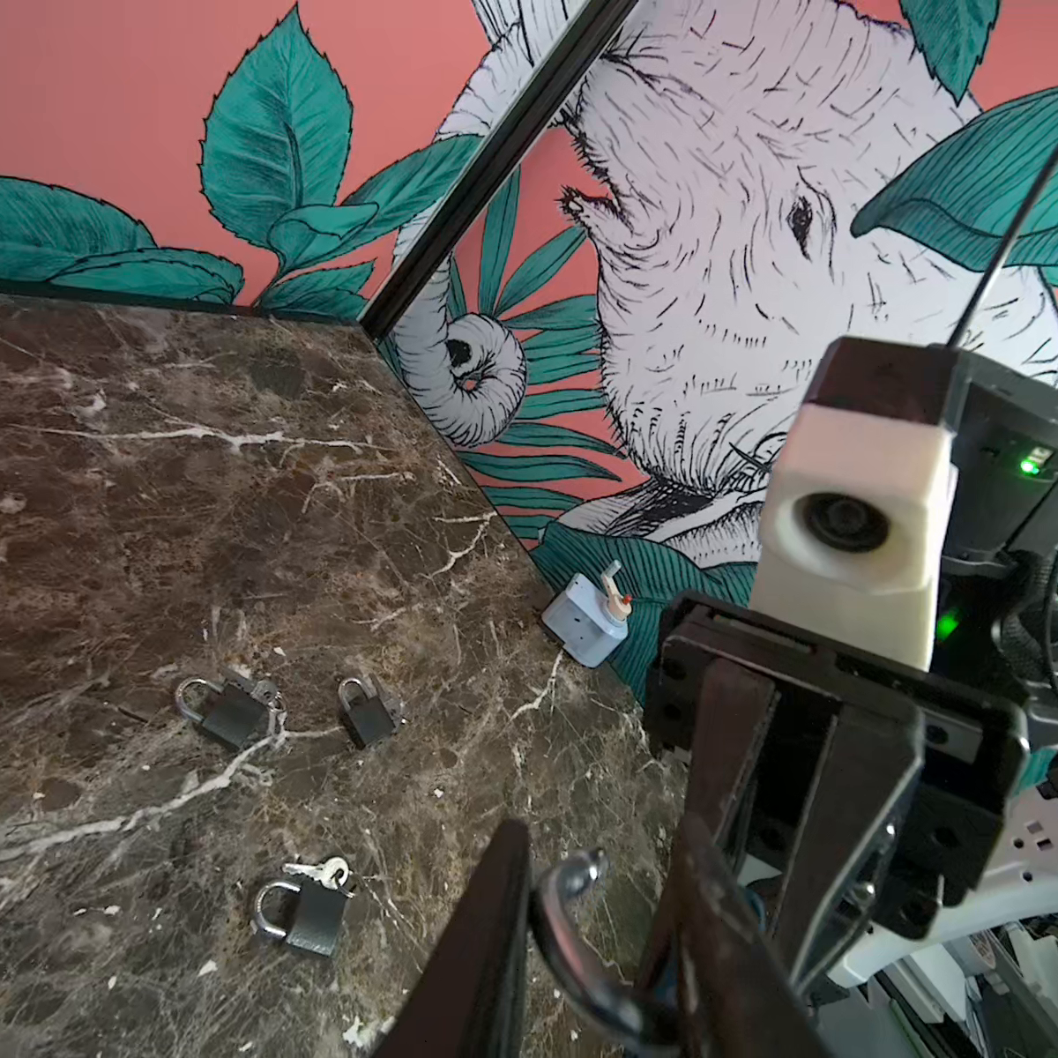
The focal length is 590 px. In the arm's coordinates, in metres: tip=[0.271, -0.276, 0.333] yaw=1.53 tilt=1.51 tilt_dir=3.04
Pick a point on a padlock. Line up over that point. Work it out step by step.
Padlock: at (236, 711)
Spot straight below the gripper: (587, 853)
Offset right in the image ~ -0.019 m
Offset up in the image ~ 0.209 m
Image right, in the arm's axes = (cos(yaw), sin(yaw)) = (cos(1.53), sin(1.53)) = (0.041, 0.999)
Image up, in the arm's axes = (-sin(yaw), cos(yaw)) = (-0.999, 0.041)
Move = offset right * image right + offset up * image up = -0.019 * (0.041, 0.999) + 0.209 * (-0.999, 0.041) = (-0.210, -0.010) m
Goal = tip + move = (0.271, -0.276) + (-0.210, -0.010) = (0.061, -0.286) m
Length of the move = sqrt((-0.210)**2 + (-0.010)**2) = 0.210 m
Lined up before moving (within 0.02 m)? 0.210 >= 0.02, so no
